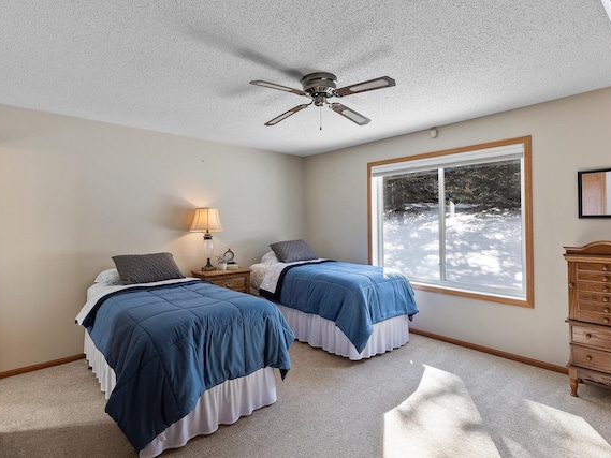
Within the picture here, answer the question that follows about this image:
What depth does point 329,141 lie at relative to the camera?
182 inches

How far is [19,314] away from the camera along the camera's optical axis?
316cm

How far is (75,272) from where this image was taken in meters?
3.47

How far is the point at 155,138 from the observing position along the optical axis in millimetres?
4042

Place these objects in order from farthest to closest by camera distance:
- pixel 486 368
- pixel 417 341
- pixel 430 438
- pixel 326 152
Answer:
pixel 326 152
pixel 417 341
pixel 486 368
pixel 430 438

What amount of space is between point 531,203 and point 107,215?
433 centimetres

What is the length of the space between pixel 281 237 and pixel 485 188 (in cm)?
291

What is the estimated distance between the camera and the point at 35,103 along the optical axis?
3.10 meters

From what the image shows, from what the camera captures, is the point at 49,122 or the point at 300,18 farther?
the point at 49,122

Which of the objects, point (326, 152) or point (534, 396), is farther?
point (326, 152)

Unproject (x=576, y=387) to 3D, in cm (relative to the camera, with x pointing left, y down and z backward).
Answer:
(-210, 124, -271)

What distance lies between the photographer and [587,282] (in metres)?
2.70

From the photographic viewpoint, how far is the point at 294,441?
2.16 m

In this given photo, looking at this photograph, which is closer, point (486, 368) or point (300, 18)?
point (300, 18)

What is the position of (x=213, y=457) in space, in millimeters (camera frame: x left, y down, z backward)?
(547, 1352, -2016)

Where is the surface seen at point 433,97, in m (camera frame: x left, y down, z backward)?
(-1.12, -1.16, -3.05)

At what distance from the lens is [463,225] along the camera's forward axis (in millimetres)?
3970

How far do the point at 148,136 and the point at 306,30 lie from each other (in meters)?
2.72

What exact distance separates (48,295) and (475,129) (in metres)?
4.70

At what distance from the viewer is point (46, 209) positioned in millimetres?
3307

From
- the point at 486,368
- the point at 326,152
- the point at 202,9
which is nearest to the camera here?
the point at 202,9

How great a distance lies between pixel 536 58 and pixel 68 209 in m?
4.24

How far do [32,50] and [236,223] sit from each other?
9.85ft
